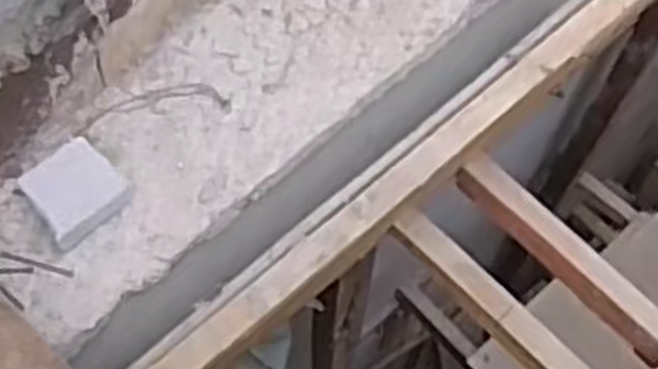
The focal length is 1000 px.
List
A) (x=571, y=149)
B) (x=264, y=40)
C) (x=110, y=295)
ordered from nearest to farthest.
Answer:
1. (x=110, y=295)
2. (x=264, y=40)
3. (x=571, y=149)

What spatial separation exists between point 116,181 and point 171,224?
0.066 meters

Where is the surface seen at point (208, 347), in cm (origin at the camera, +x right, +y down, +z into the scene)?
(-10.5, 14.3, 86.8)

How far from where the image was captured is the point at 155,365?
33.41 inches

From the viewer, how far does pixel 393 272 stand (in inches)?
96.88

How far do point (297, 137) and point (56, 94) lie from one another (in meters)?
0.226

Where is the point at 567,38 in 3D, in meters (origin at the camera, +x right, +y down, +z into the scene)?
(0.240, -0.147, 1.026)

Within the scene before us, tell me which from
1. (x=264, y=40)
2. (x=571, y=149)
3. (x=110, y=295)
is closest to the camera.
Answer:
(x=110, y=295)

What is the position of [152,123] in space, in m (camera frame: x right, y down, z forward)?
(-0.168, -0.058, 0.952)

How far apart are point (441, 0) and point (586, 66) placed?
1.353 meters

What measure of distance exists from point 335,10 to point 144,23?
20.2 centimetres

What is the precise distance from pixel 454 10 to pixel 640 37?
1114 mm

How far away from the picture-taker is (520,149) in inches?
95.38

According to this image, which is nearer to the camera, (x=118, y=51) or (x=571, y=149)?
(x=118, y=51)

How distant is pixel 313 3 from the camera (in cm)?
103.3

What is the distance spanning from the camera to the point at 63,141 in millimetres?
939

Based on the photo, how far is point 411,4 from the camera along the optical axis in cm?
103.9

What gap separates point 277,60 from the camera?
1.001 meters

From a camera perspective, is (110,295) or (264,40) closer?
(110,295)

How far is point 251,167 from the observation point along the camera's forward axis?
0.942 metres

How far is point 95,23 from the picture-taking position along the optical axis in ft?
2.921

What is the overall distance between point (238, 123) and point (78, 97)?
0.151 m
